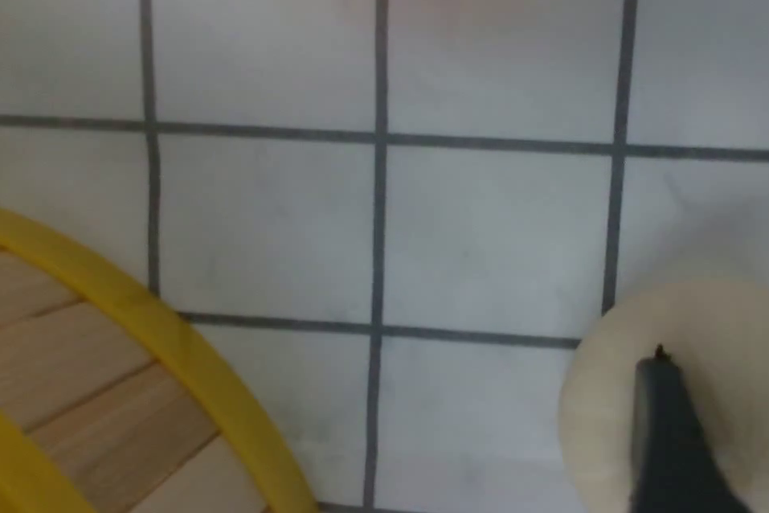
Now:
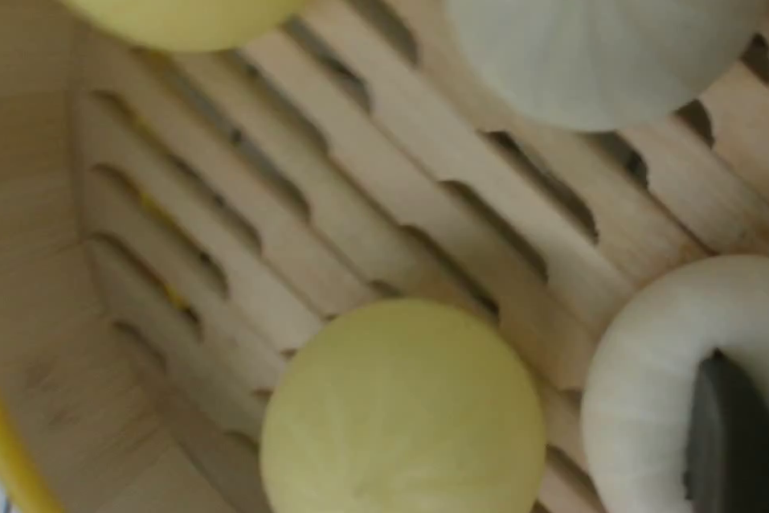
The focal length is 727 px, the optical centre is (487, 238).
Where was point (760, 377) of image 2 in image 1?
on the gripper
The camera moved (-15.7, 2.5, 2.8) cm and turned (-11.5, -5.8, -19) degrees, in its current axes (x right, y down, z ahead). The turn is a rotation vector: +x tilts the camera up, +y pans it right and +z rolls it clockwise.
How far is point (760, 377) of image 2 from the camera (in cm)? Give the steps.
In image 1: it moves with the camera, so can't triangulate
Depth by eye ≈ 11.2 cm
